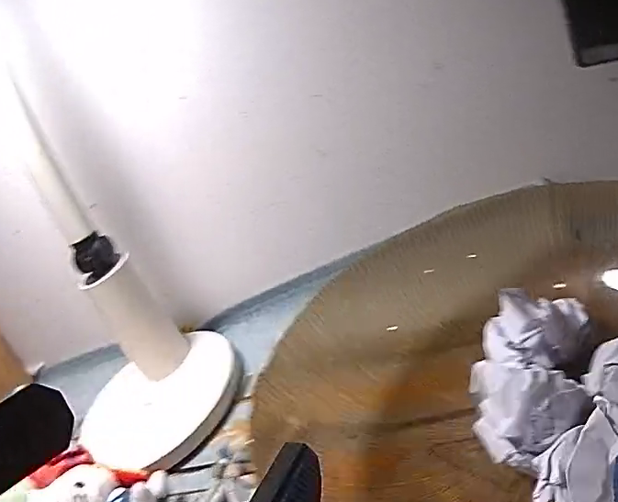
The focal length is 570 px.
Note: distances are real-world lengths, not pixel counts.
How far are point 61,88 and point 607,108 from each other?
42.6 cm

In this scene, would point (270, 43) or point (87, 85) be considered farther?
point (87, 85)

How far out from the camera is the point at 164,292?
508 mm

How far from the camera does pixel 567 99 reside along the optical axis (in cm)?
35.9

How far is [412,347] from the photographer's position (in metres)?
0.344

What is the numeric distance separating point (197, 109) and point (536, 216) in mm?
258

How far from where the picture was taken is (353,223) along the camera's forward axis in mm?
441

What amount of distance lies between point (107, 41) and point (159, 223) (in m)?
0.158

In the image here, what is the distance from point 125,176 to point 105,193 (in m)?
0.027

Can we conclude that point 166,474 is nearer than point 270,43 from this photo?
Yes

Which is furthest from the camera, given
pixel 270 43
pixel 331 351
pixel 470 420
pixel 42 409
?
pixel 270 43

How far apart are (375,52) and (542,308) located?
0.687 ft

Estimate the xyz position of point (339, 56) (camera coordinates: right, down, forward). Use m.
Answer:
(0.016, -0.135, 0.380)

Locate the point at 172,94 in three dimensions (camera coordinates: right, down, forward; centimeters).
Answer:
(-10.9, -11.8, 41.6)

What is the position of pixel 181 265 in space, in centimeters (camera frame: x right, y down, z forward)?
(-11.3, 1.1, 49.1)

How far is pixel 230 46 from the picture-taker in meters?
0.390

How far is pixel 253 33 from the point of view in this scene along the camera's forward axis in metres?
0.383

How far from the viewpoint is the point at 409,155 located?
1.330ft

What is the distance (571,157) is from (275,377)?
26.2 centimetres

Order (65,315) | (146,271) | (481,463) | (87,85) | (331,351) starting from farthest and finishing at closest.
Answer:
(65,315) > (146,271) > (87,85) > (331,351) > (481,463)

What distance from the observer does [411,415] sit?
1.029 ft

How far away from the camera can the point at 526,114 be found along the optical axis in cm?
37.1

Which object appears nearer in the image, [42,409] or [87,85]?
[42,409]
